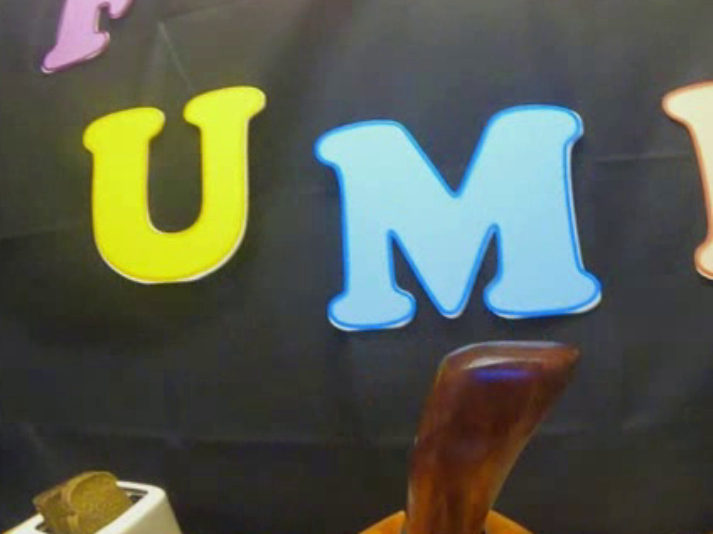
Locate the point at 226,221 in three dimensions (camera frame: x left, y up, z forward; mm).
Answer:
(179, 70, 725)

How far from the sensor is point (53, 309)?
0.768 metres

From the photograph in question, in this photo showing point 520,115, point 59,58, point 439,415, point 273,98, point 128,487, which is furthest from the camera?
point 59,58

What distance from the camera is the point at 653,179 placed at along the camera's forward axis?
0.599m

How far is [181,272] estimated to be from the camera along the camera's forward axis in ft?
2.403

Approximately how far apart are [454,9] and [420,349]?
0.540 m

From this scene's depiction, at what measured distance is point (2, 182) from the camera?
0.807 metres

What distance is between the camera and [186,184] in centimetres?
74.2

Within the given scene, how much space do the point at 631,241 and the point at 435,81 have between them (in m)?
0.349

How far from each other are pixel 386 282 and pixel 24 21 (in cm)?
96.8

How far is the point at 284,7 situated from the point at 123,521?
0.803 m

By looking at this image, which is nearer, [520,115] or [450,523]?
[450,523]

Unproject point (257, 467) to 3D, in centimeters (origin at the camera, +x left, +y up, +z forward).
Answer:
(14.7, -31.4, 70.2)

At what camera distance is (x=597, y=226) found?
0.615 meters

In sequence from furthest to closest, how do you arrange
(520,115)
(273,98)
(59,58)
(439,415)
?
(59,58) > (273,98) > (520,115) > (439,415)

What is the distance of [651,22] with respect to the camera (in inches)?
24.19

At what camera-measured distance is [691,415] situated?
1.844 feet

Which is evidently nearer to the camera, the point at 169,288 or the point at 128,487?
the point at 128,487

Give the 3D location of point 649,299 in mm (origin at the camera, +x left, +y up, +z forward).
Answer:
(-356, -43, 591)

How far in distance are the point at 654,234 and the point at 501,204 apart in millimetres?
200

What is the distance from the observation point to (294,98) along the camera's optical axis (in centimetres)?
72.1

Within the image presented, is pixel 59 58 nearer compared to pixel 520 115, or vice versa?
pixel 520 115

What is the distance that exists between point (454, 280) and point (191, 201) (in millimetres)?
385
